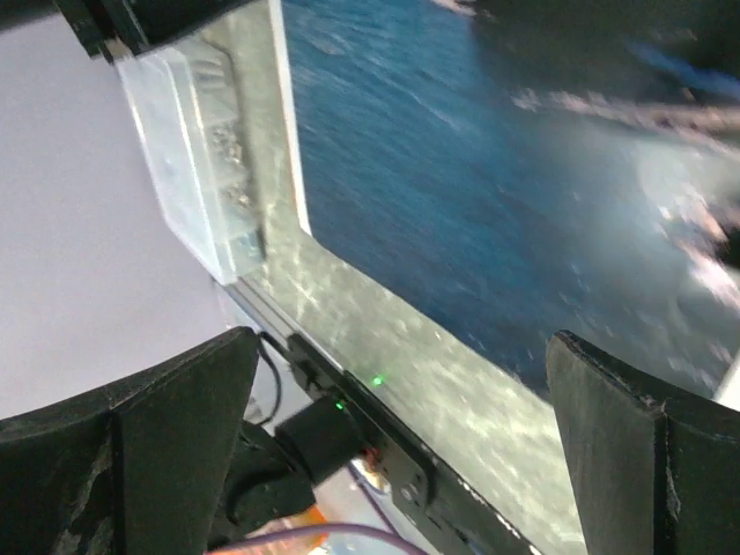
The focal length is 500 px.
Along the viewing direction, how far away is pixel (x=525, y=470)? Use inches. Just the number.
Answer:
11.3
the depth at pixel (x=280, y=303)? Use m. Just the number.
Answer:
0.508
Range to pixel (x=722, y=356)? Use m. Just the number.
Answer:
0.159
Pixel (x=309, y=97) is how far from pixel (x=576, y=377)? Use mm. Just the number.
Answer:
243
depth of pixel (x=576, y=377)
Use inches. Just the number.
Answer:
4.6
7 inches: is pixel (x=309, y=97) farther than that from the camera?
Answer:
yes
